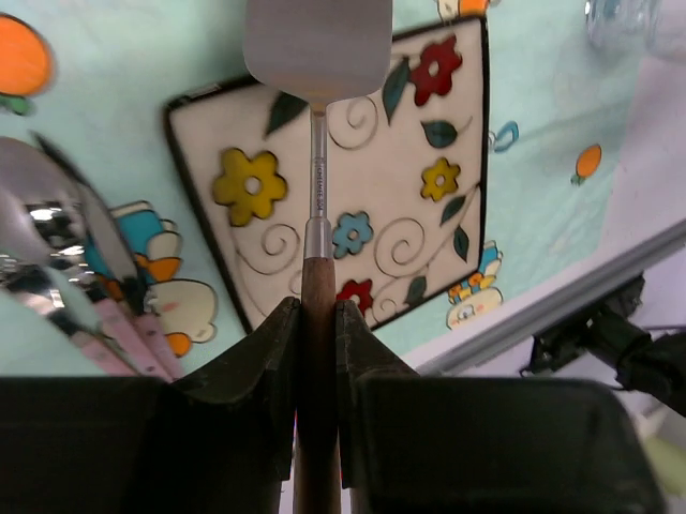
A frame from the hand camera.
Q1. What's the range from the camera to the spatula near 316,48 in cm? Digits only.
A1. 16.1

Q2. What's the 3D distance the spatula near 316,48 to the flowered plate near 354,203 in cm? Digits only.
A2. 14.1

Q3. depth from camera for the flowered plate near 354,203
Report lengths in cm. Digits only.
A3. 29.4

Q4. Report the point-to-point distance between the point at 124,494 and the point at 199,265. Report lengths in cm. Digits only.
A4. 24.5

